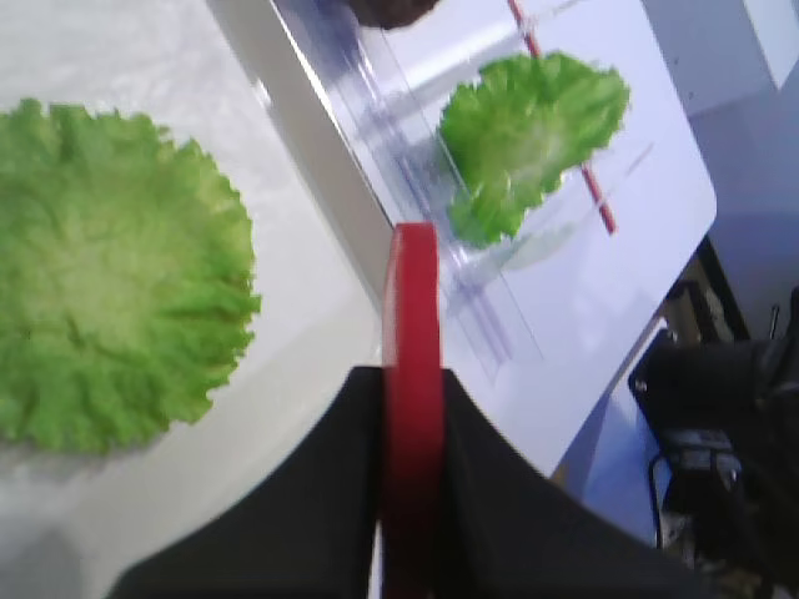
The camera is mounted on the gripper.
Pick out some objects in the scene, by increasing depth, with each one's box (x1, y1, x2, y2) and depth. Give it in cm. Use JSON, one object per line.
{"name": "white tray", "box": [0, 0, 380, 599], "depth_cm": 21.0}
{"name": "green lettuce leaf", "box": [0, 100, 260, 453], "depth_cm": 21.6}
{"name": "green lettuce leaf", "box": [439, 52, 629, 247], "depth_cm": 32.2}
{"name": "clear plastic tray", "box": [276, 0, 645, 378], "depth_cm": 34.2}
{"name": "white tray", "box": [213, 0, 715, 474], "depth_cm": 40.0}

